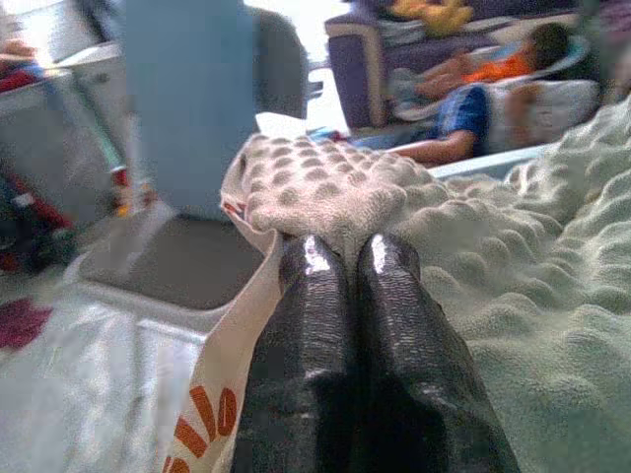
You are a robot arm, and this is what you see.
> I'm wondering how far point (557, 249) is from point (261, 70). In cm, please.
65.7 centimetres
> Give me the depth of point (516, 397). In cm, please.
8.0 centimetres
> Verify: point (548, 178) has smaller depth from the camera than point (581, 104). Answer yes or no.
Yes
